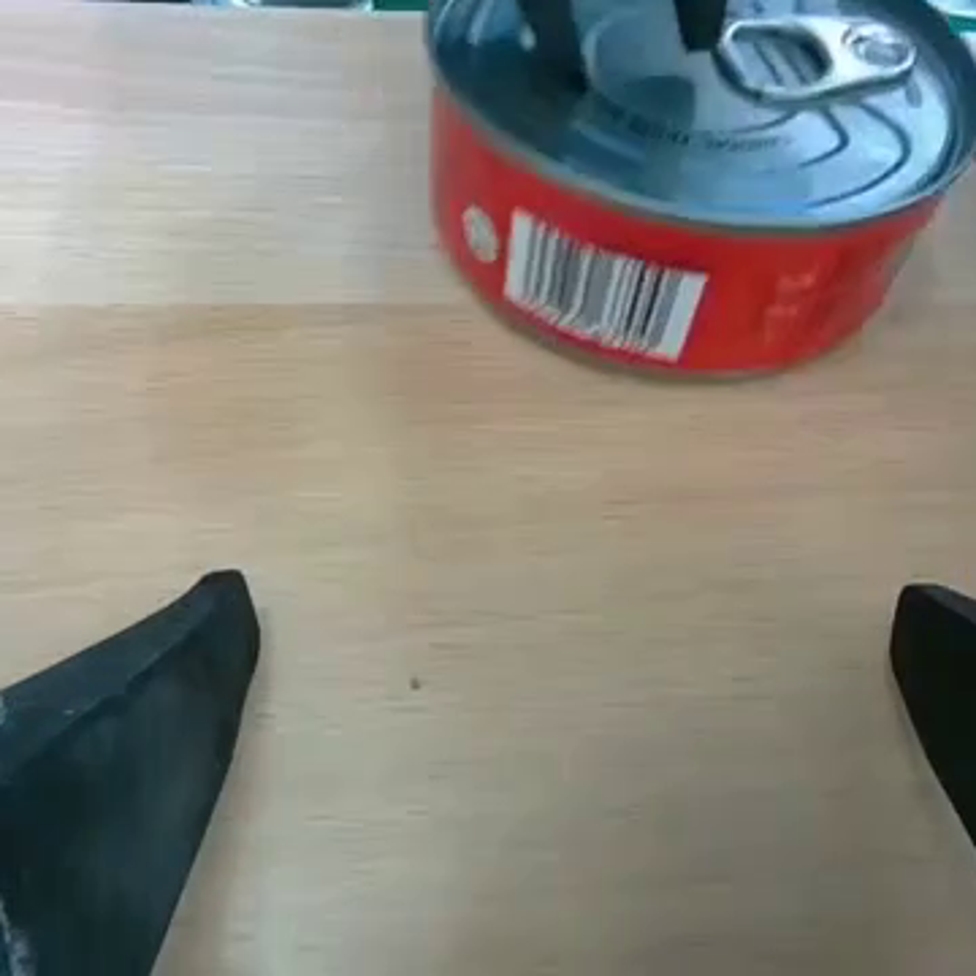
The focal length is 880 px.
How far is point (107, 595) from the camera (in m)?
0.11
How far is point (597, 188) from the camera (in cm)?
11.4
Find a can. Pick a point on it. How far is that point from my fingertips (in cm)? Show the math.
Where the fingertips would meet: at (599, 640), depth ≈ 10.9 cm
Can: at (692, 172), depth ≈ 11.8 cm
Forward = object depth − fingertip depth = 11.8 − 10.9 = 0.9 cm
Right of the fingertips ≈ 1.3 cm
Down from the fingertips ≈ -6.1 cm
Distance = √(forward² + right² + down²) = √(0.9² + 1.3² + (-6.1)²) = 6.3 cm
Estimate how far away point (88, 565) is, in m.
0.11
